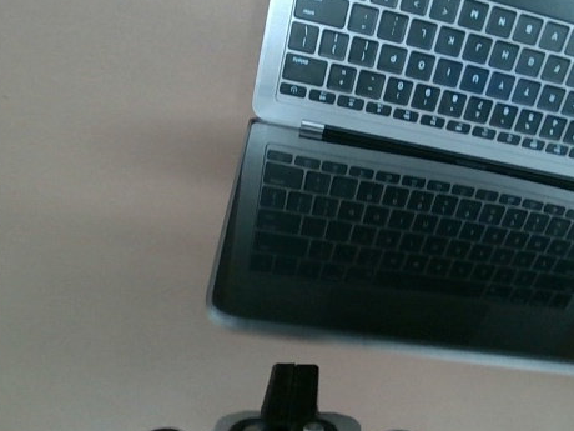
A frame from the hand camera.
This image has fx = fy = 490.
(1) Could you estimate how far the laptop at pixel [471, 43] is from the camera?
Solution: 29.4 cm
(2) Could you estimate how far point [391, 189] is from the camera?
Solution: 26.4 cm
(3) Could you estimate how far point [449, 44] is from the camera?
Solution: 29.4 cm
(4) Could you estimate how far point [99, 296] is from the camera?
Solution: 36.2 cm
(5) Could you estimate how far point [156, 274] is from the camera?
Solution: 35.6 cm
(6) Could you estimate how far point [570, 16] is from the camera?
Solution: 28.9 cm
